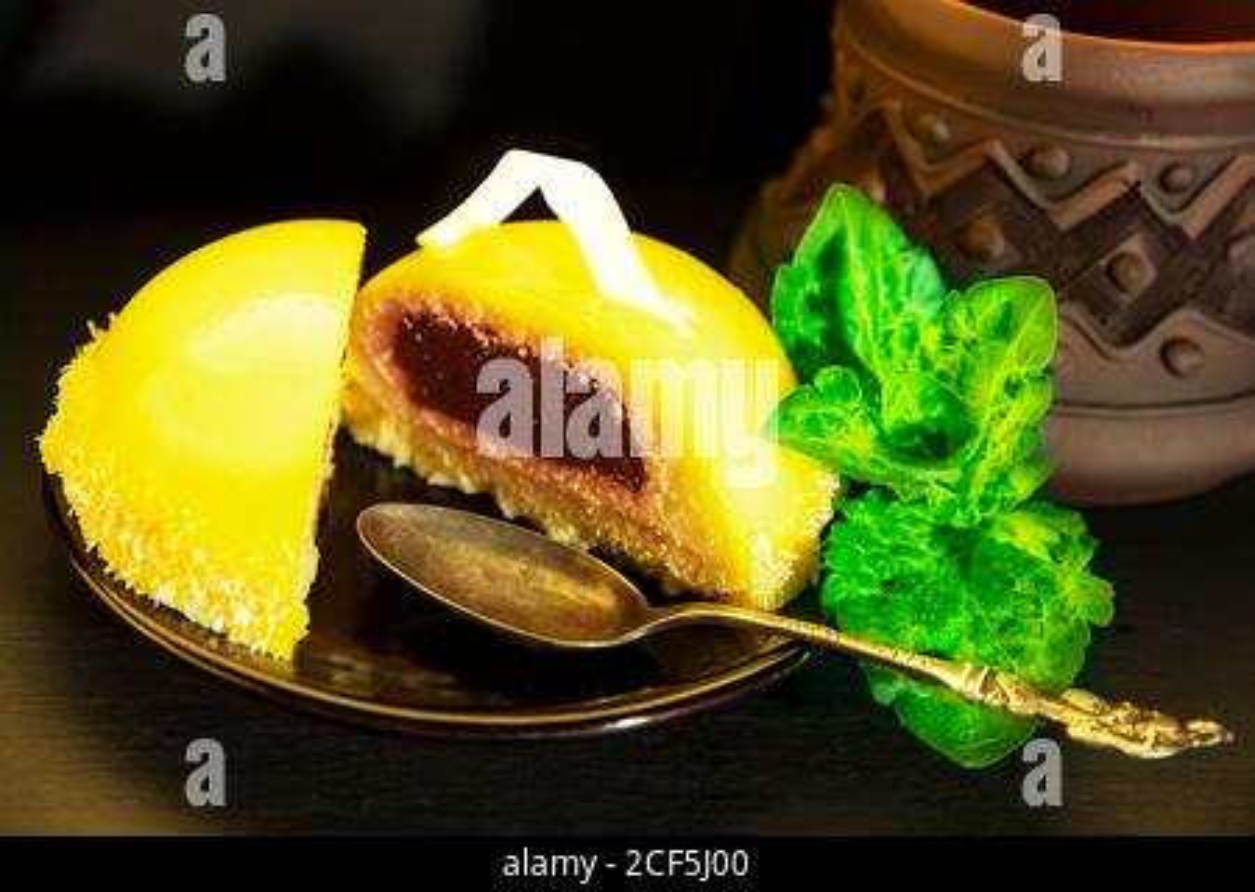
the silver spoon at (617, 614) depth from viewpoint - 18 in.
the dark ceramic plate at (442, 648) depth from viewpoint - 17 in.
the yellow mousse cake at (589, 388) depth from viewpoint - 18 in.
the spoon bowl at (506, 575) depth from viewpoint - 18 in.
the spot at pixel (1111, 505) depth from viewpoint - 20 in.
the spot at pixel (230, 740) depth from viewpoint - 17 in.
